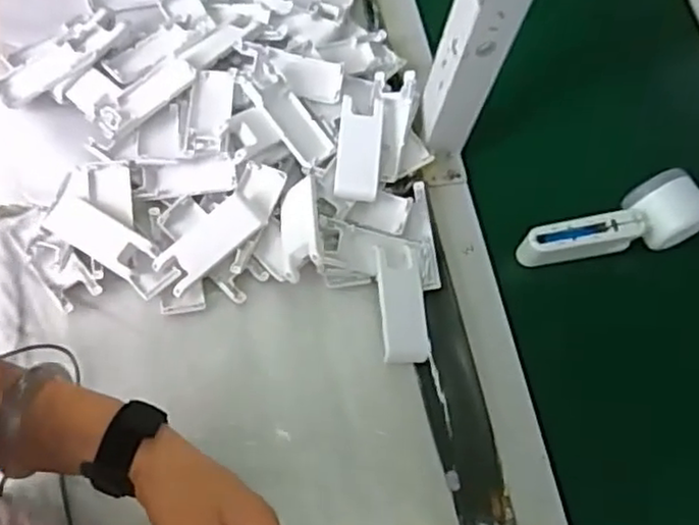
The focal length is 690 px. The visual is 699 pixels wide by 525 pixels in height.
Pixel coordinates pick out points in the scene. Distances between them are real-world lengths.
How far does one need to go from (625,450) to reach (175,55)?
2.180ft

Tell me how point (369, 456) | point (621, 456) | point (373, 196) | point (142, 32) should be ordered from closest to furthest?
point (369, 456) → point (373, 196) → point (142, 32) → point (621, 456)

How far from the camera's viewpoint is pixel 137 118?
62.9 centimetres

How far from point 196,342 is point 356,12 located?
38.1cm

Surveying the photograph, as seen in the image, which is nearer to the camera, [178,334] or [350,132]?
[178,334]

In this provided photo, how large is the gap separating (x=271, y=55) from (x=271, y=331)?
0.260 meters

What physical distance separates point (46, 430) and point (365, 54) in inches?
19.25

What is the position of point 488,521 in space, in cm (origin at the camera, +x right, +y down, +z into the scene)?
(10.8, 20.8, 55.5)

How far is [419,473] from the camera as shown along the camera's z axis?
56.1 centimetres

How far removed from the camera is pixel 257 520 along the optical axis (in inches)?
14.73

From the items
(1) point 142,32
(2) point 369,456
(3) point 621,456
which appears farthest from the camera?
(3) point 621,456

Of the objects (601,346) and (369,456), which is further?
(601,346)

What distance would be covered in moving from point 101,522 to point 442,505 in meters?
0.270

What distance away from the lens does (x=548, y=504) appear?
1.866 ft

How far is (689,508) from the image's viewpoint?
796 millimetres

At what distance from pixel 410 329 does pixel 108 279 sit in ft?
0.871

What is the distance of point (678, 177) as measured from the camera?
65.7cm

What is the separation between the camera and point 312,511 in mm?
533

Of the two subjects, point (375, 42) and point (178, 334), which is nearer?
point (178, 334)

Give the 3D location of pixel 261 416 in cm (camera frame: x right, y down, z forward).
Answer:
(-7.4, 12.8, 55.7)

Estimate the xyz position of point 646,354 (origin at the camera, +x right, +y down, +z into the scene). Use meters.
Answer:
(0.342, 0.112, 0.860)

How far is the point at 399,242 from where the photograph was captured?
629mm

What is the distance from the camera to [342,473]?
21.64 inches
